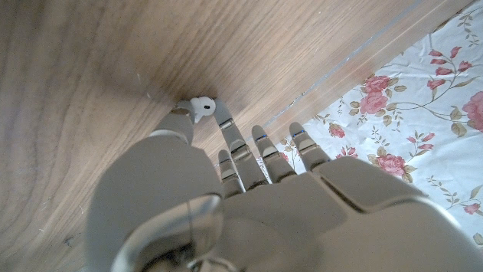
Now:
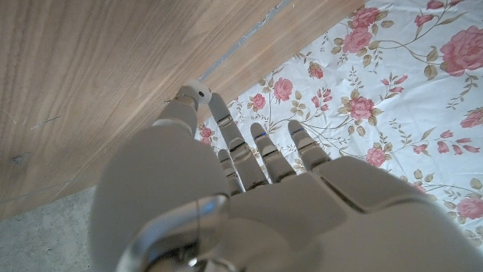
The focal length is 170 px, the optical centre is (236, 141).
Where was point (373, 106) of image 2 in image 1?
[405, 163]
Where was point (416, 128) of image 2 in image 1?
[459, 186]
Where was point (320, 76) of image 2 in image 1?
[342, 135]
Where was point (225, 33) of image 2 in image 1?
[260, 118]
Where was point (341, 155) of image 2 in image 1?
hidden
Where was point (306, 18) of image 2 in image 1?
[325, 93]
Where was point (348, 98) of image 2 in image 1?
[375, 155]
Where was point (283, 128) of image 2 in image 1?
hidden
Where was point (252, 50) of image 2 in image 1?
[278, 123]
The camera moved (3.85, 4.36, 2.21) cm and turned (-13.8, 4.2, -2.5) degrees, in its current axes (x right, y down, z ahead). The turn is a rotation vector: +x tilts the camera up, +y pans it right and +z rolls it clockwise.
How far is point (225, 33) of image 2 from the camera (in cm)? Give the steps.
Same point in image 1: (260, 118)
Lens distortion: small, but non-square pixels can throw off triangulation
Depth ≈ 24.8 cm
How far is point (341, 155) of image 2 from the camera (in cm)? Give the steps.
Same point in image 1: hidden, so can't triangulate
Depth ≈ 50.7 cm
